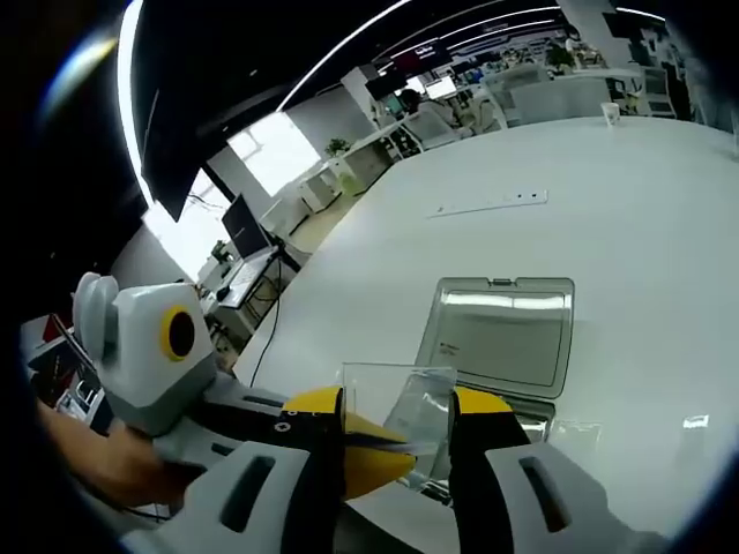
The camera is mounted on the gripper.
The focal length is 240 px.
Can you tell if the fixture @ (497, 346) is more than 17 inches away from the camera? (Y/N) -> N
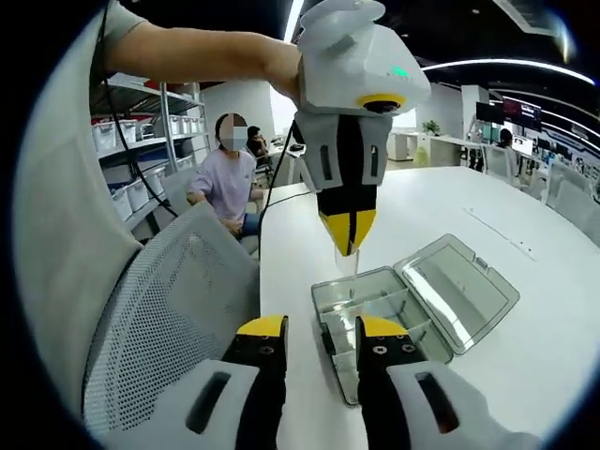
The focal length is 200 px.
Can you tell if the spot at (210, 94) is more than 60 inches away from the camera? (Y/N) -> Y
